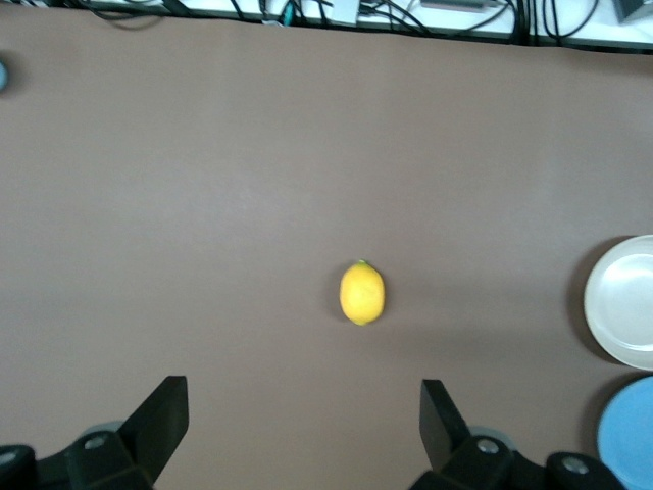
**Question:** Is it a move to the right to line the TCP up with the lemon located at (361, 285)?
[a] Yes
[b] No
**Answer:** [a] Yes

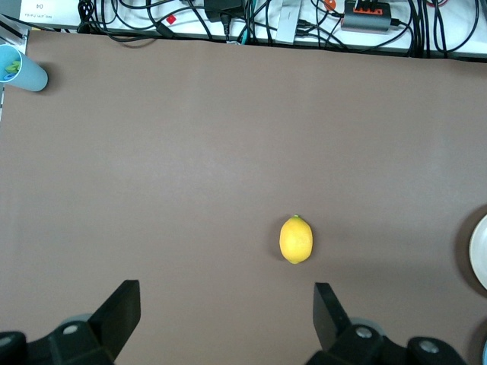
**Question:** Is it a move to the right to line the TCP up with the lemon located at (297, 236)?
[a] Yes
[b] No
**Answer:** [a] Yes

